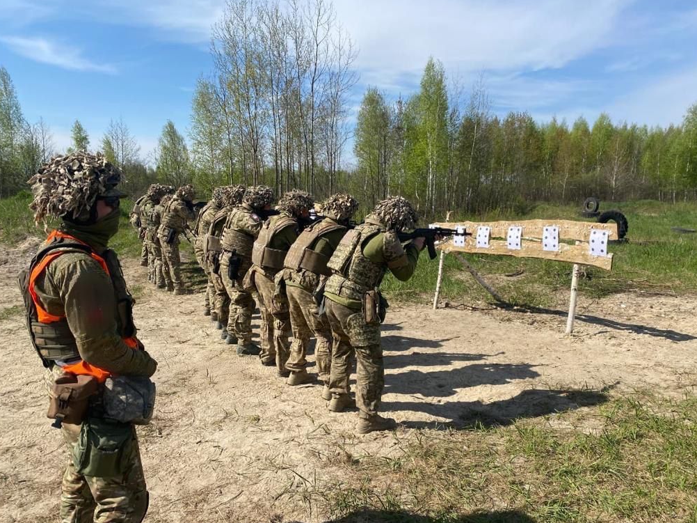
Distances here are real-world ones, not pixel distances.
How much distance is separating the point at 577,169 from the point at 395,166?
26.7 meters

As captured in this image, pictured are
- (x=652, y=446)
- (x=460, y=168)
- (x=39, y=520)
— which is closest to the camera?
(x=39, y=520)

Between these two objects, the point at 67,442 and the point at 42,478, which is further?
the point at 42,478

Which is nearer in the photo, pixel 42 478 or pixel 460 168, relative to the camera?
pixel 42 478

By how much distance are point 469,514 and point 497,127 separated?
29416 millimetres

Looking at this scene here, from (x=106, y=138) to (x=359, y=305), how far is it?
37466mm

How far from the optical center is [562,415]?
449 centimetres

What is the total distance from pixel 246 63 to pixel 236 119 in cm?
211

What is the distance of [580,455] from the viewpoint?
370 cm

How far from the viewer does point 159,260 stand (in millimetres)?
10539

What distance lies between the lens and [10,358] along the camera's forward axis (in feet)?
20.5

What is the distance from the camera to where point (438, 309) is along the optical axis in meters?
8.96

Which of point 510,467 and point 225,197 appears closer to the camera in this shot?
point 510,467

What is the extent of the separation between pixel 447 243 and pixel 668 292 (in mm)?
4719

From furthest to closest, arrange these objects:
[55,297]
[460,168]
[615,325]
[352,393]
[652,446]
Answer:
1. [460,168]
2. [615,325]
3. [352,393]
4. [652,446]
5. [55,297]

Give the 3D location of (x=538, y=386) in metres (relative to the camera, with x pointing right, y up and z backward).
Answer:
(2.32, -1.52, -5.28)

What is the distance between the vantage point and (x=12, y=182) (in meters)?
29.0

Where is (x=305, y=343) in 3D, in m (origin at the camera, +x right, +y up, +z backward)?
(-0.53, -1.02, -5.40)

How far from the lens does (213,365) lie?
6074 mm

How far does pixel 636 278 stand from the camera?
1006 cm

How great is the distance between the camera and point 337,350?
4.64 meters

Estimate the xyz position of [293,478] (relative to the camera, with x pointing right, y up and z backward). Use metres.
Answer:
(-0.46, -1.80, -3.59)

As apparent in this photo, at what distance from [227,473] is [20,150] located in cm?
3414
